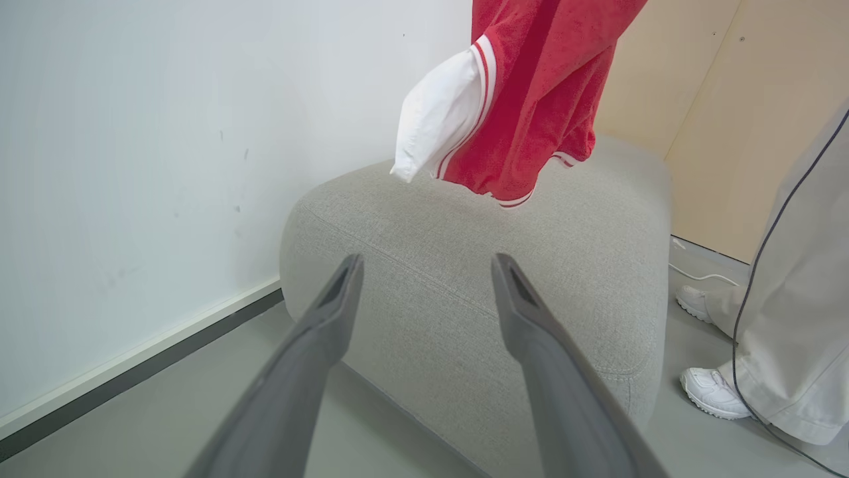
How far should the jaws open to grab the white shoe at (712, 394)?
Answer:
7.6 cm
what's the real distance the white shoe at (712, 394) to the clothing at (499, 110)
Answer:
76.9 cm
